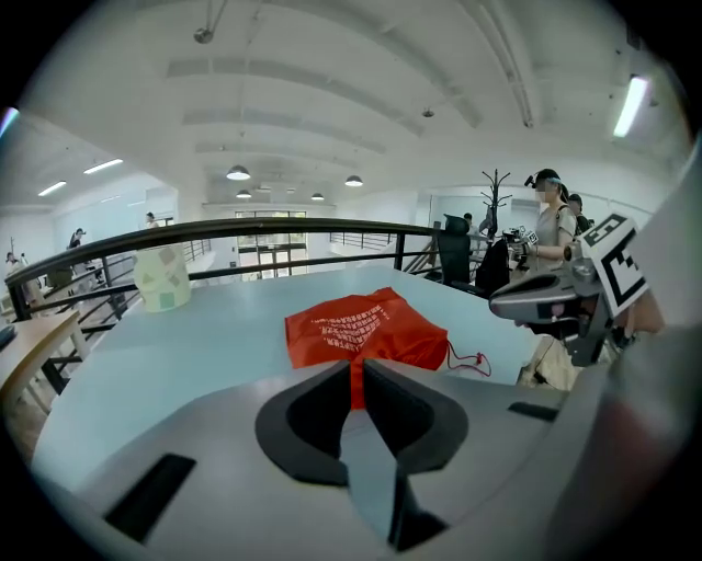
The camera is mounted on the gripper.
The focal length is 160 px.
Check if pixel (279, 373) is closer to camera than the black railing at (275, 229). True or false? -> True
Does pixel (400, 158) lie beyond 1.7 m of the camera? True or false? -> True
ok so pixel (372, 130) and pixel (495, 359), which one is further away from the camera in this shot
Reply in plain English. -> It's pixel (372, 130).
